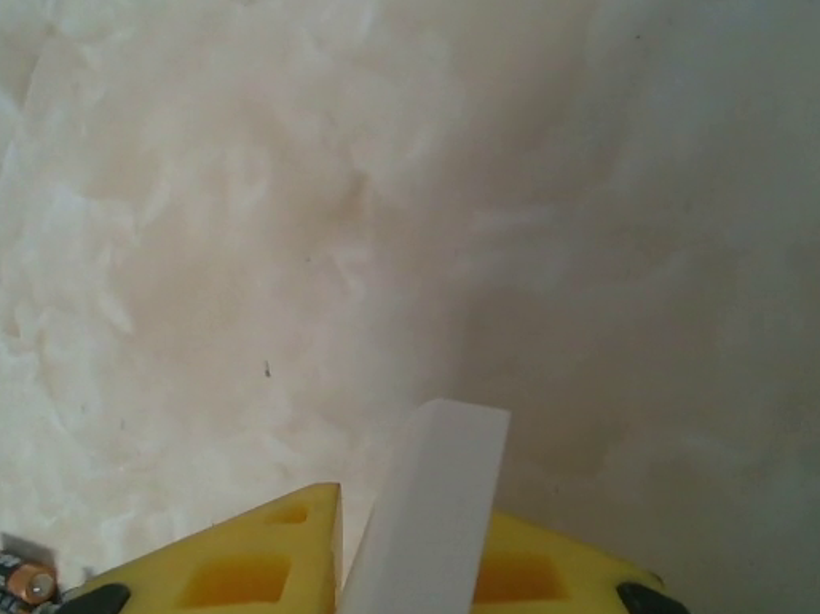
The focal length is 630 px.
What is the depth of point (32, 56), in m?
0.194
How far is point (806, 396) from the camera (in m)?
0.074
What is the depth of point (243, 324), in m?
0.137
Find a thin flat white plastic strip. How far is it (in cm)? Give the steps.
Position in the image: (425, 504)
Edges: (367, 522), (482, 547)
Apparent size = √((482 − 367)² + (547 − 522)²) = 118 px
Actual size ≈ 1.1 cm
Depth = focal length × actual size / apparent size = 630 × 1.1 / 118 = 5.9 cm
